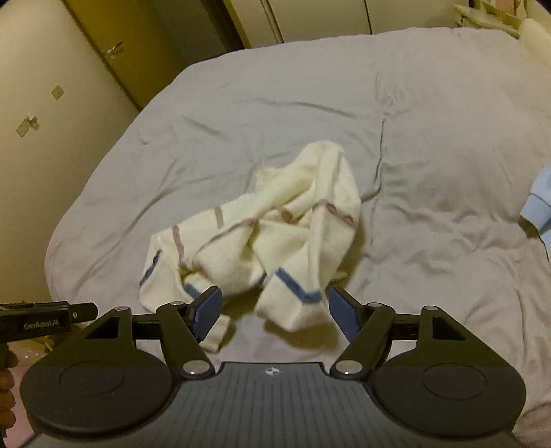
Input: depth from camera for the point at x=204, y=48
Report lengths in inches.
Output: 98.7in
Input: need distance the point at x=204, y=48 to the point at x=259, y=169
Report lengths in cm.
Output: 303.6cm
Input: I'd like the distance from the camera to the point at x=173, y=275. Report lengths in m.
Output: 0.482m
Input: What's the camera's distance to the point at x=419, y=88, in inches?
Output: 21.3in
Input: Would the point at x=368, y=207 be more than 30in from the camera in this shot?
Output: nope
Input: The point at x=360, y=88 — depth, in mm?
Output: 624mm
